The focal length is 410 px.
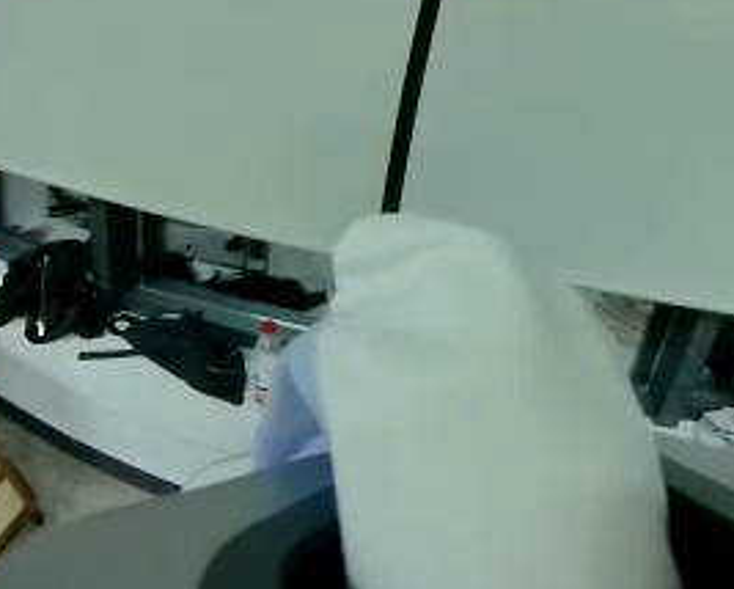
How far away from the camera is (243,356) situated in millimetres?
1140

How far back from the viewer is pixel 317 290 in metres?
1.551

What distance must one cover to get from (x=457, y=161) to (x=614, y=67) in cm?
37.9

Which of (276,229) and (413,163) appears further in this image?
(276,229)

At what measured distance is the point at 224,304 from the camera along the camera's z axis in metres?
1.327

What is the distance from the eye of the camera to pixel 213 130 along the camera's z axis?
92.1 cm

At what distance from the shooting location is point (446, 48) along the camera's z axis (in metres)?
0.728

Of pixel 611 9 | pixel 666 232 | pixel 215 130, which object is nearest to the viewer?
pixel 611 9

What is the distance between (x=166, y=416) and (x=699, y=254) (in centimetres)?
128.7

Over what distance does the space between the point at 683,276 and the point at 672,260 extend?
0.054 meters

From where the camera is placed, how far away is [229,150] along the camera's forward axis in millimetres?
925

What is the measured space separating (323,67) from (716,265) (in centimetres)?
98.2

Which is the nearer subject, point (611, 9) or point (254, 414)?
point (611, 9)

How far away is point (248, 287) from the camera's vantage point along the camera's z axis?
4.772ft

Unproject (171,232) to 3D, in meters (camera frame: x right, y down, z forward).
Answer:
(-0.665, -0.193, 1.456)

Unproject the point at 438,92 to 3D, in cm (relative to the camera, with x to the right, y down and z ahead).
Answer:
(12.1, -39.9, 76.3)

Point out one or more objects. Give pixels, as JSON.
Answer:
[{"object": "cloth", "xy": [482, 477]}]

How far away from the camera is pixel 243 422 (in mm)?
983
